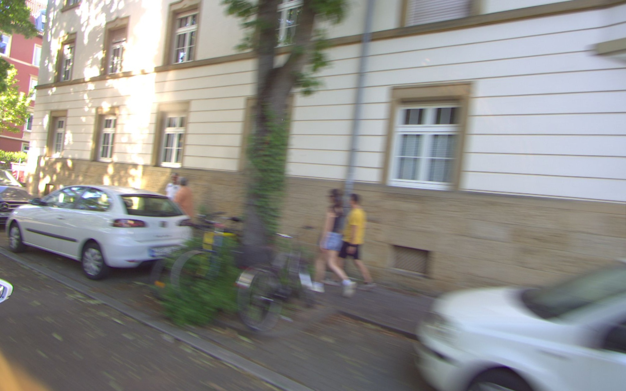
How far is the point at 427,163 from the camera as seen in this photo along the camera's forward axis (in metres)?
6.43

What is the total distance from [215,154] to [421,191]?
18.8 ft

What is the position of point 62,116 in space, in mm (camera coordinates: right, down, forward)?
(-10744, -3584, 13704)

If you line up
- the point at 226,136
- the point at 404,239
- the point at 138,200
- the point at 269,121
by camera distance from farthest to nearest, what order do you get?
the point at 226,136 → the point at 404,239 → the point at 138,200 → the point at 269,121

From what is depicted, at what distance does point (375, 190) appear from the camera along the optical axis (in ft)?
21.8

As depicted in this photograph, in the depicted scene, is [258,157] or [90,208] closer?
[258,157]

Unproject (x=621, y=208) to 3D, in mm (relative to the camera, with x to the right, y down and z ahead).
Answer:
(4580, 54, 4790)

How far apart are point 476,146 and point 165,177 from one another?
8651 millimetres

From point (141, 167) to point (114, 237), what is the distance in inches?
256

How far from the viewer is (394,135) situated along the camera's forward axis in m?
6.63

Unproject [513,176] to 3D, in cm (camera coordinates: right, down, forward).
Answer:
(342, -46, 552)

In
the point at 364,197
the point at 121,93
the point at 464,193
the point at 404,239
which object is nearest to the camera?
the point at 464,193

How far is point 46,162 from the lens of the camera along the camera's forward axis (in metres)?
14.0

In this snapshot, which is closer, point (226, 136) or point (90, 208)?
point (90, 208)

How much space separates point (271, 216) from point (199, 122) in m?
6.21

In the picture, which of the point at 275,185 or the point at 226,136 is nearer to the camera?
the point at 275,185

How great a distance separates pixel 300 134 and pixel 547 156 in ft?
16.1

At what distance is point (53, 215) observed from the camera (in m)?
5.53

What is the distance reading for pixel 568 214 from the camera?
508 cm

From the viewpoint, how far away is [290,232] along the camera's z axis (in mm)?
7610

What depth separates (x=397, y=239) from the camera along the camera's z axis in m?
6.36

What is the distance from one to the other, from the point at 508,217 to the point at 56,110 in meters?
17.3

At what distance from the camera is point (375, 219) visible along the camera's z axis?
659 cm
